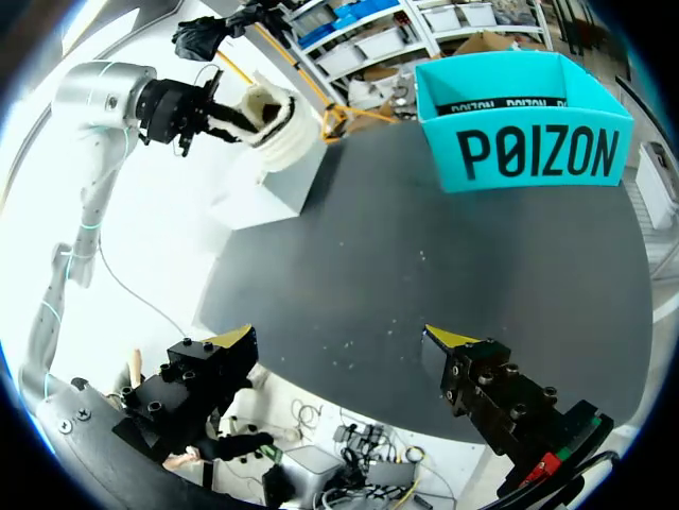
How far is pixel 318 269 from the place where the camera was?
45.5 cm

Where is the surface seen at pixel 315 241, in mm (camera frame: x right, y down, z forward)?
(-57, -22, 500)

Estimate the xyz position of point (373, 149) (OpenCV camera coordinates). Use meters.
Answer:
(0.087, -0.272, 0.548)

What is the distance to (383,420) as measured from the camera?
249 mm

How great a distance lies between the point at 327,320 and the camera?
385 mm

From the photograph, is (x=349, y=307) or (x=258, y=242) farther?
(x=258, y=242)

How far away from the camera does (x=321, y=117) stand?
2.123m

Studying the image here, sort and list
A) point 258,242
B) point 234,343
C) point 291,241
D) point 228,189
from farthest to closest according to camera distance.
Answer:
point 228,189, point 258,242, point 291,241, point 234,343

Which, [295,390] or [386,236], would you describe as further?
[295,390]

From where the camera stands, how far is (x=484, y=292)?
10.24 inches

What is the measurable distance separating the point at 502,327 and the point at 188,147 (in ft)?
1.616

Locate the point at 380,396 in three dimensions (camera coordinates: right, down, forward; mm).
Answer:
(57, 208, 271)

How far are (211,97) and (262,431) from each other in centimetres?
175.7

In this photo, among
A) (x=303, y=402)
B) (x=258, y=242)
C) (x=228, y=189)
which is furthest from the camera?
(x=303, y=402)

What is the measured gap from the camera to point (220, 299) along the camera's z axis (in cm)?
64.2

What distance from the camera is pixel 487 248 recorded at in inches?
11.16

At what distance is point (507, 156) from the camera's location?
245 millimetres

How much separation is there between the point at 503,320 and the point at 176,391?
0.325 m

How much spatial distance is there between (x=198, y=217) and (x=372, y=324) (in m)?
1.553

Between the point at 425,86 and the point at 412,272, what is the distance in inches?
17.03

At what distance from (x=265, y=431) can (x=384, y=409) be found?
56.62 inches

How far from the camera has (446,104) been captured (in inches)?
16.84

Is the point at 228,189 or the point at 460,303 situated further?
the point at 228,189
